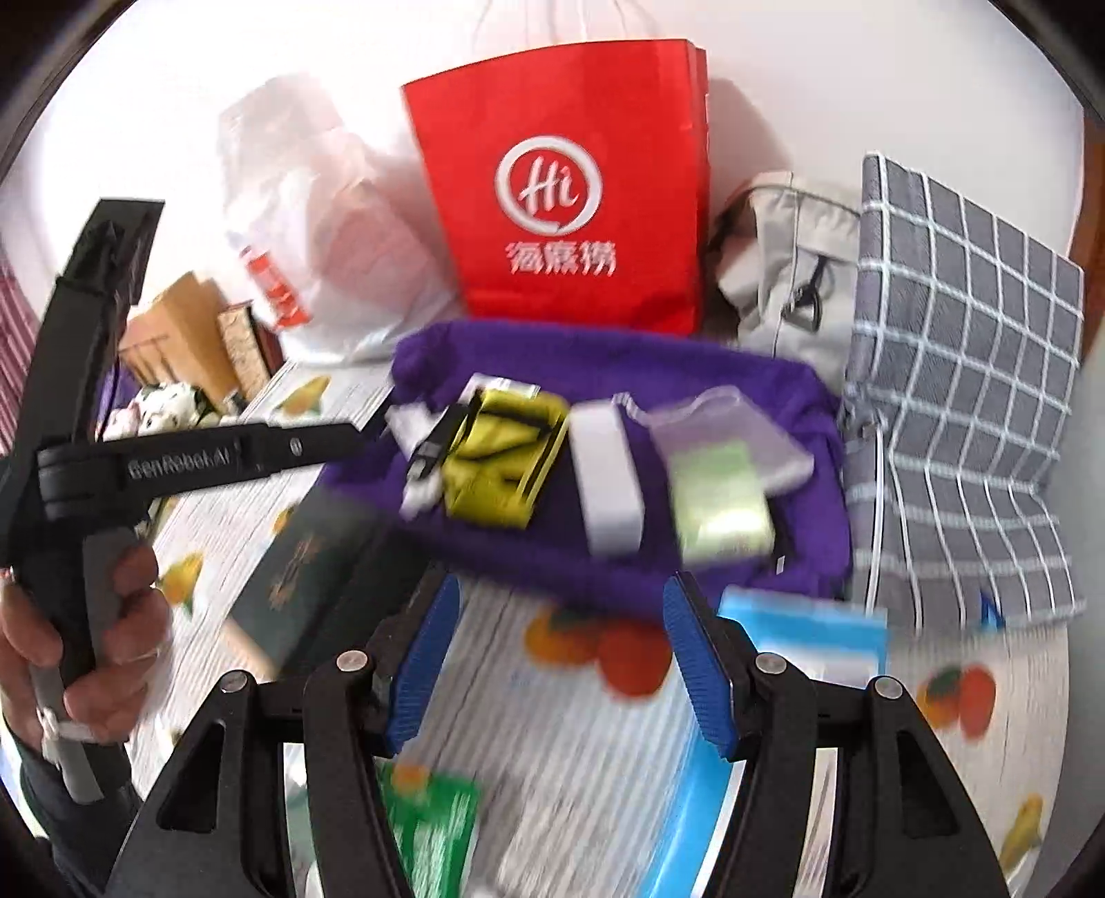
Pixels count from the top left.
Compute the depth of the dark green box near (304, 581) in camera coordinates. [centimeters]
approx. 19.7 cm
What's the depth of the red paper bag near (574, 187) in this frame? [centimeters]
approx. 27.0 cm
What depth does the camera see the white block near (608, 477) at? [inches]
approx. 9.0 in
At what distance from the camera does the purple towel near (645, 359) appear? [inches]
approx. 13.2 in
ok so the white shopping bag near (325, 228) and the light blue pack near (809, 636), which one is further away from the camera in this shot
the white shopping bag
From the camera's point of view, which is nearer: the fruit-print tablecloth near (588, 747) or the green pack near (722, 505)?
the fruit-print tablecloth
